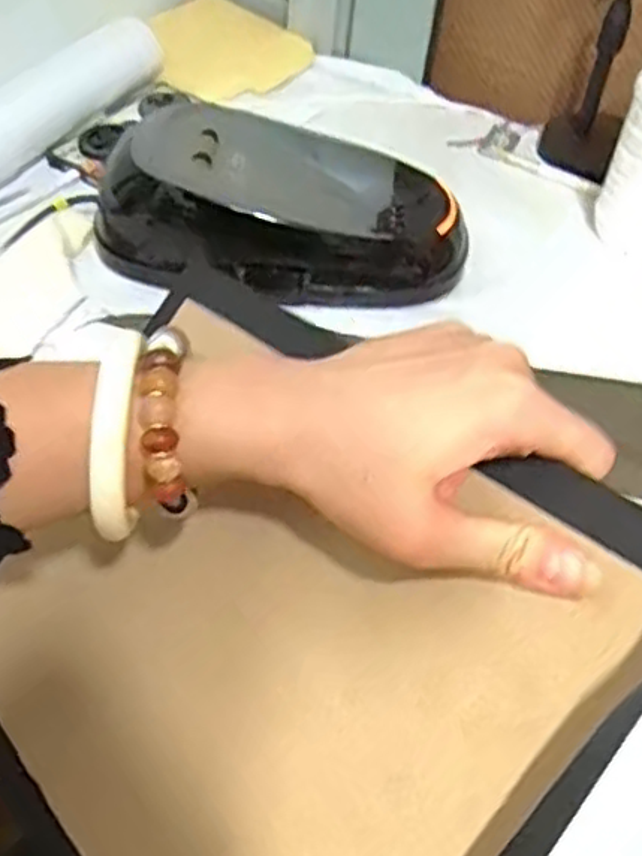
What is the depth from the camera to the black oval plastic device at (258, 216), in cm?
69.6
